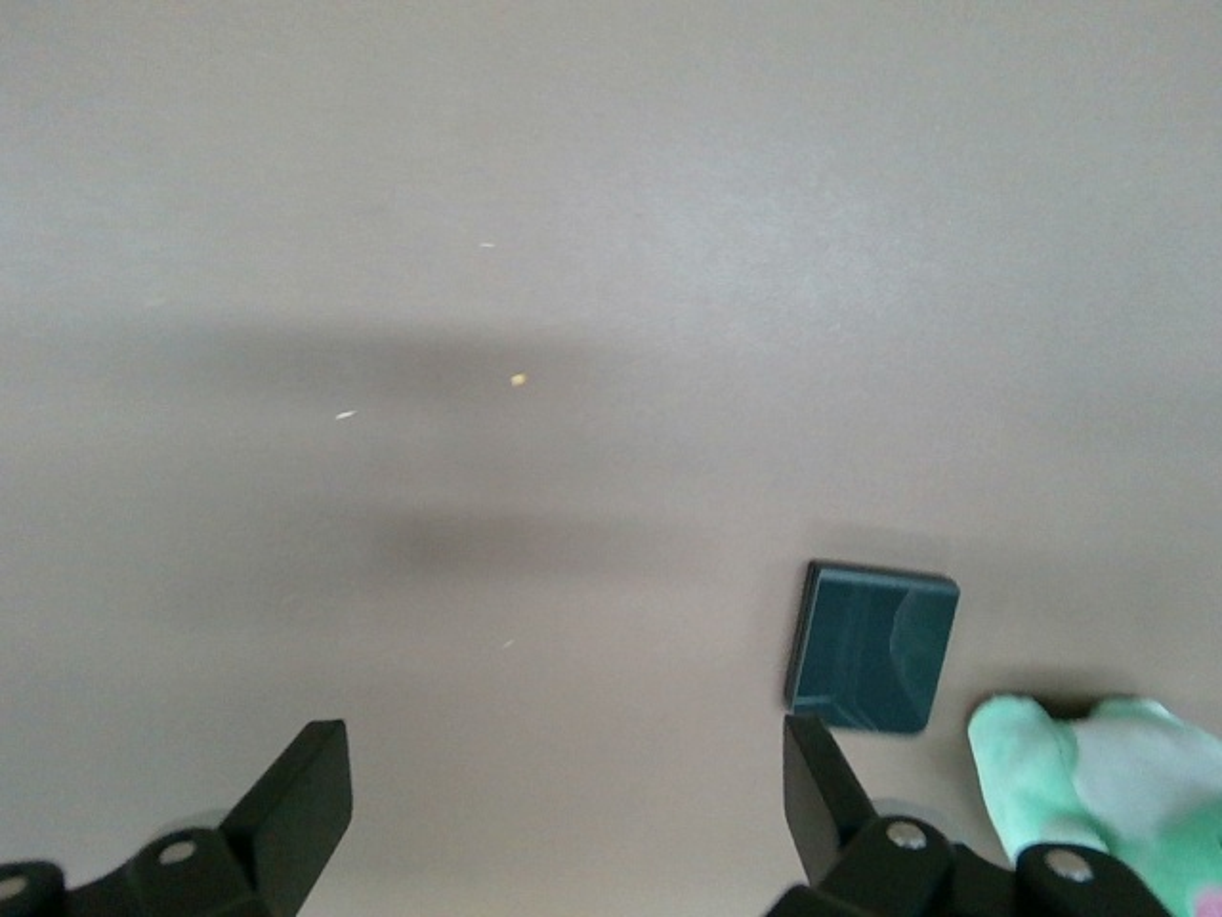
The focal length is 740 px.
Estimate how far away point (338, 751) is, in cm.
14.5
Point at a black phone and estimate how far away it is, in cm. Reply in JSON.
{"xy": [871, 646], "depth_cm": 36.5}
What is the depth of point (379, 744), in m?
0.387
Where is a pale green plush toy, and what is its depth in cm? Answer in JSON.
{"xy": [1098, 774], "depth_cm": 30.7}
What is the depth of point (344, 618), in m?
0.371
